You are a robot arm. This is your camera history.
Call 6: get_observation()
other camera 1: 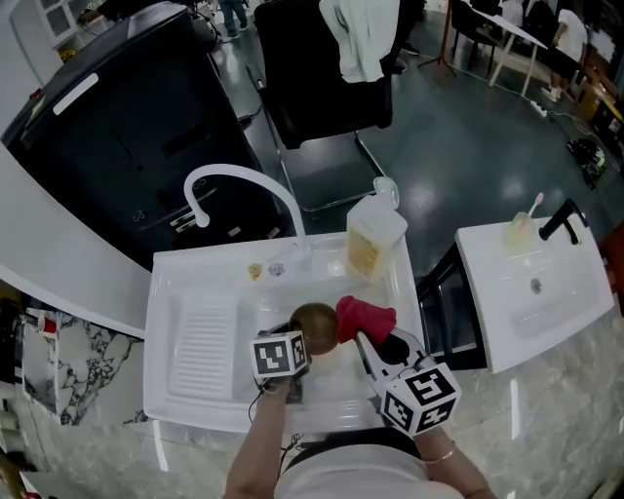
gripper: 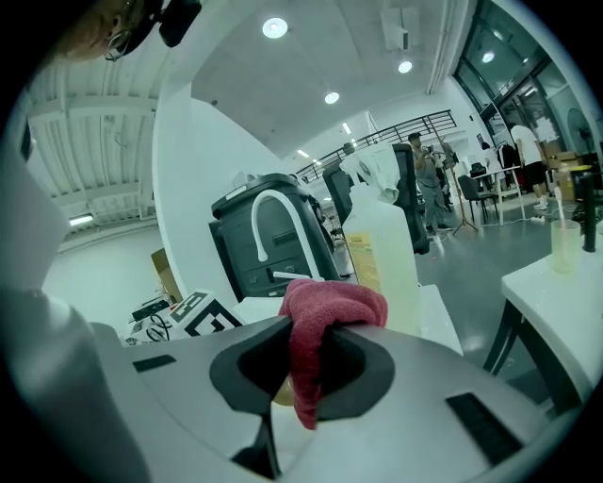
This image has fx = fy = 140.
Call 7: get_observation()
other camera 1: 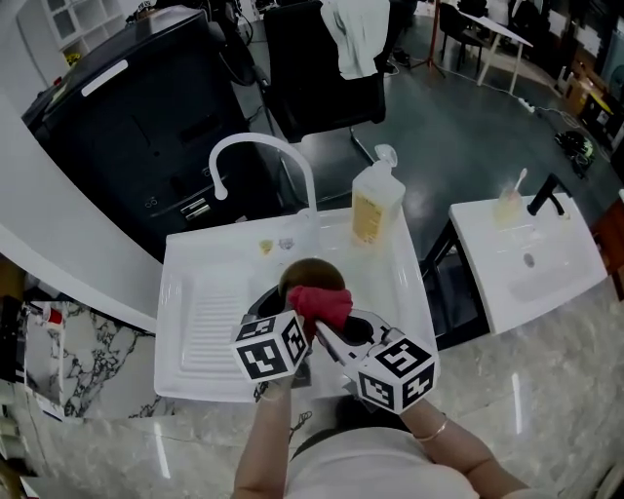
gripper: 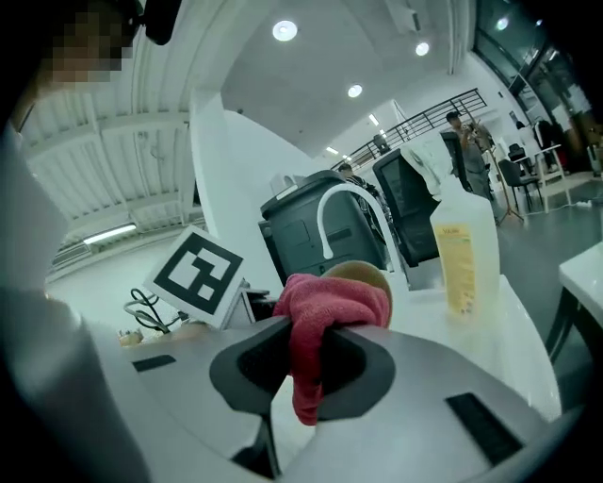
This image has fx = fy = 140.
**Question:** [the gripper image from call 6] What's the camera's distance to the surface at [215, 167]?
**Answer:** About 1729mm.

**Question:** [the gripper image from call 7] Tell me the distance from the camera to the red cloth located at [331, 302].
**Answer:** About 89mm.

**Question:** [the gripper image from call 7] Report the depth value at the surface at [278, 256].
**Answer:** About 953mm.

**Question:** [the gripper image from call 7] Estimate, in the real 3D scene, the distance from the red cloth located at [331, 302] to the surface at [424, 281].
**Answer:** About 1438mm.

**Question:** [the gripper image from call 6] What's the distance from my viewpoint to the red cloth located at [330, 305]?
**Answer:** About 86mm.

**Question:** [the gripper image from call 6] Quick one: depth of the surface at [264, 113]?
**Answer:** About 3396mm.

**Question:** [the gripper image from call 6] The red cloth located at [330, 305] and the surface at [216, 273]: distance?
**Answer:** About 850mm.

